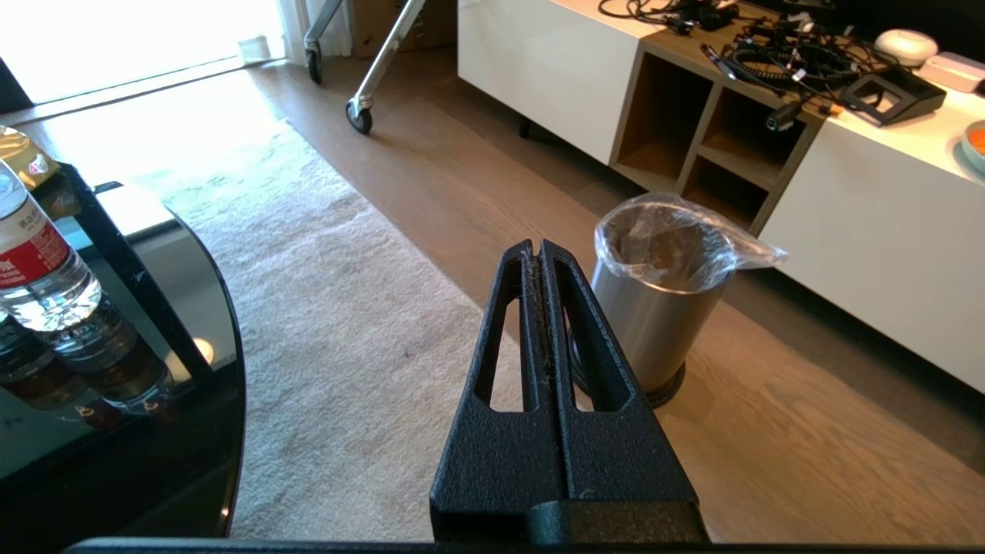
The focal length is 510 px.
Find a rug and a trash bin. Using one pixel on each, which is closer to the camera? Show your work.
Rug: at (360, 322), depth ≈ 100.6 cm
Trash bin: at (672, 248), depth ≈ 81.1 cm
Compare the depths: 81.1 < 100.6
Closer to the camera: trash bin
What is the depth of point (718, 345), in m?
1.00
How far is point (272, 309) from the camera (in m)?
1.02
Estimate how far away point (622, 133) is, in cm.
114.7
